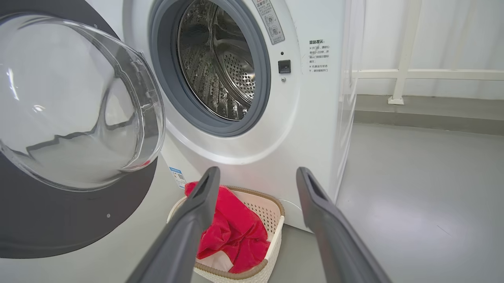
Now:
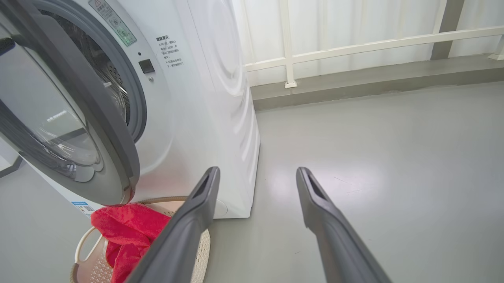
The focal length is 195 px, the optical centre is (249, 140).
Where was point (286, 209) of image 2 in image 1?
[370, 243]
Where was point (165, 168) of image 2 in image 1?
[262, 164]
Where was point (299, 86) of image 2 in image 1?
[405, 105]
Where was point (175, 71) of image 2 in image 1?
[315, 76]
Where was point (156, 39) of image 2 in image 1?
[309, 42]
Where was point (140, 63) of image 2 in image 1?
[279, 62]
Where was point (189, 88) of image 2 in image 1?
[323, 96]
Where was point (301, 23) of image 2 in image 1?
[428, 34]
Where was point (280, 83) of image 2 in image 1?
[382, 96]
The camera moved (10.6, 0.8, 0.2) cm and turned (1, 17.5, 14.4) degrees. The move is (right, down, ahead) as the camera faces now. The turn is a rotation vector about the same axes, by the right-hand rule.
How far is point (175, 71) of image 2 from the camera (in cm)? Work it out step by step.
Match in image 1: (315, 76)
Lens distortion: small
Corrected for the turn = (315, 76) rotated by (-1, -17.5, -14.4) degrees = (237, 76)
Parallax in x = 237 - 175 = 62 px
Pixels from centre = 237 - 249 = -12 px
Depth = (focal length * move right - pixels from centre * move ahead) / parallax = (195 * 10.6 - (-12) * 0.2) / 62 = (2067 - (-2.4)) / 62 = 2069.4 / 62 = 33.4 cm
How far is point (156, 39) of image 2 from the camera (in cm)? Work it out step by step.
Match in image 1: (309, 42)
Lens distortion: small
Corrected for the turn = (309, 42) rotated by (-1, -17.5, -14.4) degrees = (223, 45)
Parallax in x = 223 - 156 = 67 px
Pixels from centre = 223 - 249 = -26 px
Depth = (focal length * move right - pixels from centre * move ahead) / parallax = (195 * 10.6 - (-26) * 0.2) / 67 = (2067 - (-5.2)) / 67 = 2072.2 / 67 = 30.9 cm
